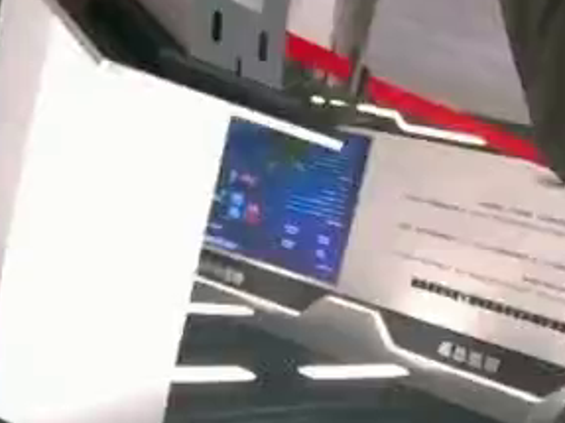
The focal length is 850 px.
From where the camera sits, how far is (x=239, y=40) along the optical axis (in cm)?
146.9

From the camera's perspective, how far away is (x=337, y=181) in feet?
28.954

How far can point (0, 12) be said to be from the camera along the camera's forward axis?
3.741m

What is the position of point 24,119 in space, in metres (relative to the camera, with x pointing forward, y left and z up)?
(3.507, 0.955, 0.337)

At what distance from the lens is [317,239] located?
8928 mm

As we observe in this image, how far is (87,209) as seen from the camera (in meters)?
3.679

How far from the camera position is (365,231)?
862.0 cm

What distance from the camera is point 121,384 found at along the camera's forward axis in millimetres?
3925

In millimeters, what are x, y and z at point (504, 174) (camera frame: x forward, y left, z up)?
(7684, -2043, 347)

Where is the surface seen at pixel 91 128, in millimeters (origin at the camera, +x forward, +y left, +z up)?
(3660, 743, 319)

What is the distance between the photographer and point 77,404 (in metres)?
3.767

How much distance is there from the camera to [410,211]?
8312 mm
